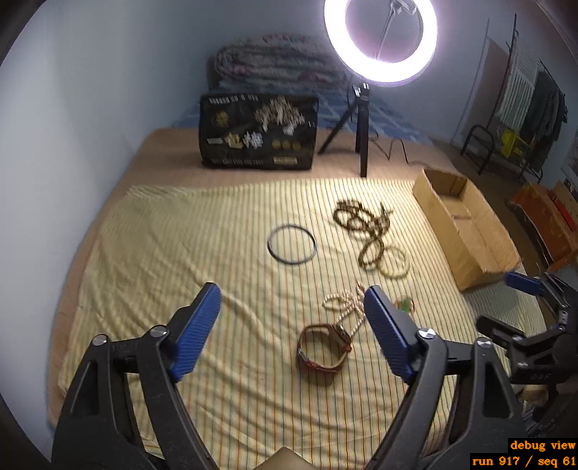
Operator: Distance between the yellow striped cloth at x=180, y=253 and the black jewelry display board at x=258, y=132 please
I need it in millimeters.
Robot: 275
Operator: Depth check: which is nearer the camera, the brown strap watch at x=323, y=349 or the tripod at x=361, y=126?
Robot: brown strap watch
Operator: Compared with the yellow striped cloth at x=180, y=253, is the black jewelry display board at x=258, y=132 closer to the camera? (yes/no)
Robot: no
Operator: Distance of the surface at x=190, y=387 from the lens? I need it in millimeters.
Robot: 177
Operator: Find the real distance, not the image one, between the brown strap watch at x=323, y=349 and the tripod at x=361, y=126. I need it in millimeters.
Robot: 415
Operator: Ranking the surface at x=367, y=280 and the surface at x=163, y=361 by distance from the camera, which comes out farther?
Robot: surface at x=367, y=280
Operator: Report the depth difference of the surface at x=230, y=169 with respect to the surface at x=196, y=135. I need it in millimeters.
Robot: -87
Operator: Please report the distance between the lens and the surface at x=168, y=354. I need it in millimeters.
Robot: 61
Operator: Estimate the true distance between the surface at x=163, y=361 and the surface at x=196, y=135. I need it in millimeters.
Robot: 593
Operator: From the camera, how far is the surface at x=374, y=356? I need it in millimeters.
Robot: 218
